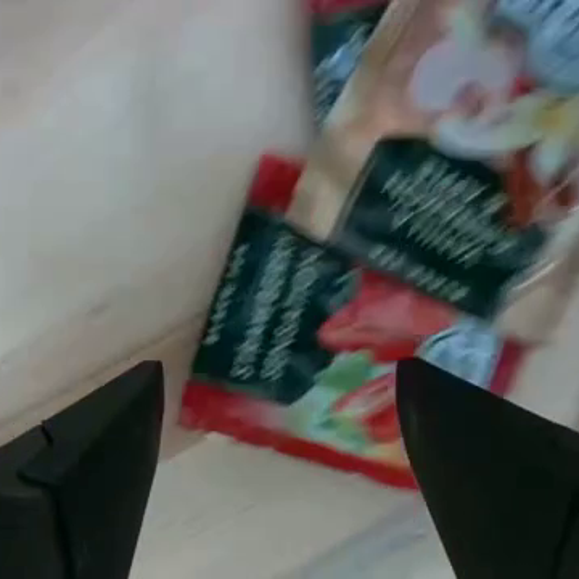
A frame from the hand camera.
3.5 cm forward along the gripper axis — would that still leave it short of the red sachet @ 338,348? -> No.
